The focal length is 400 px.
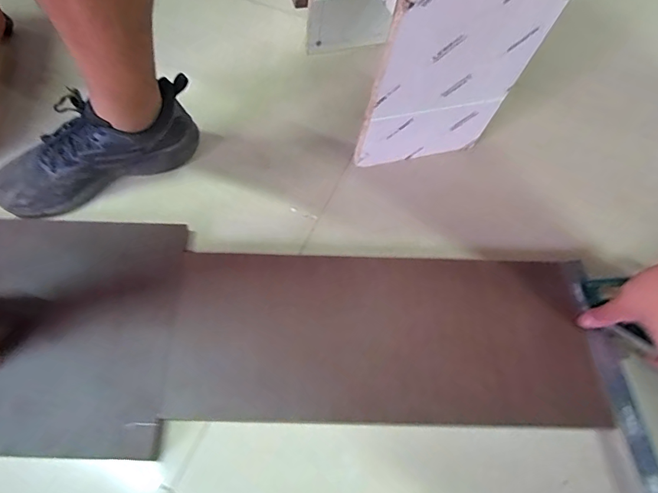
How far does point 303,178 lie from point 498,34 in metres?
0.294

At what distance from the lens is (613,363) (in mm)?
516

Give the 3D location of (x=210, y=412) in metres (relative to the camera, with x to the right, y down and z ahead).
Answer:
(-0.127, 0.177, 0.411)

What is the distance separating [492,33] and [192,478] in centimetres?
59.0

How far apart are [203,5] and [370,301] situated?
706 millimetres

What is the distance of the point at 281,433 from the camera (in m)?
0.445

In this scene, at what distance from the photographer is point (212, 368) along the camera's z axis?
0.427 m

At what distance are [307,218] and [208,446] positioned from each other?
1.038ft

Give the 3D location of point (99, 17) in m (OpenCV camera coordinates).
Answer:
(-0.204, -0.204, 0.329)

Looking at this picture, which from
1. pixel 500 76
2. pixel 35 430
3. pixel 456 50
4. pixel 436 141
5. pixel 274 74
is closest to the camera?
pixel 35 430

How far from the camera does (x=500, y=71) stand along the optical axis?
54.4 cm

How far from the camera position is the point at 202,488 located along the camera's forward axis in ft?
1.309

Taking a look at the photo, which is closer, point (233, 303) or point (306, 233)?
point (233, 303)

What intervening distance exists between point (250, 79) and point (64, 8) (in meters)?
0.406

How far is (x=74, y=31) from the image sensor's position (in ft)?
1.108

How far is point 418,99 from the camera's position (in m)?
0.542

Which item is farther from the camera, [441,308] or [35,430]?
[441,308]

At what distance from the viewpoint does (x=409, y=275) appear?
543mm

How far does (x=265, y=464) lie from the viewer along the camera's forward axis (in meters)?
0.427

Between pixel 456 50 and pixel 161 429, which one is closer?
pixel 161 429

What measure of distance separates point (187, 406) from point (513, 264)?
445mm

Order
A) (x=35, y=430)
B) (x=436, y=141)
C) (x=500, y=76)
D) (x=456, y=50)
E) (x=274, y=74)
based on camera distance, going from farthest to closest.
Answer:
1. (x=274, y=74)
2. (x=436, y=141)
3. (x=500, y=76)
4. (x=456, y=50)
5. (x=35, y=430)

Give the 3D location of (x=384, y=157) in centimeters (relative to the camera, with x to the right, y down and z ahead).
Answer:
(7.9, -13.5, 62.3)
